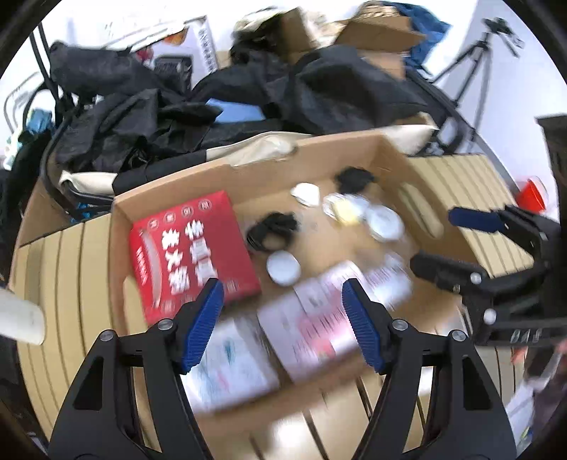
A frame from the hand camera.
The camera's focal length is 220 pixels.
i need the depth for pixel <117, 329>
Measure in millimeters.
about 114 millimeters
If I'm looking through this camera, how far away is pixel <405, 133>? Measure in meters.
about 0.336 meters
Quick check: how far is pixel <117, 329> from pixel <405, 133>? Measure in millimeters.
about 487 millimeters
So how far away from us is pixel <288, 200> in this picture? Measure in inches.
about 9.7 inches
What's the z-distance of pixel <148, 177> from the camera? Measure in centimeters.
about 25.8 centimeters
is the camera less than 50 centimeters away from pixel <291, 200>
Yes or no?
yes
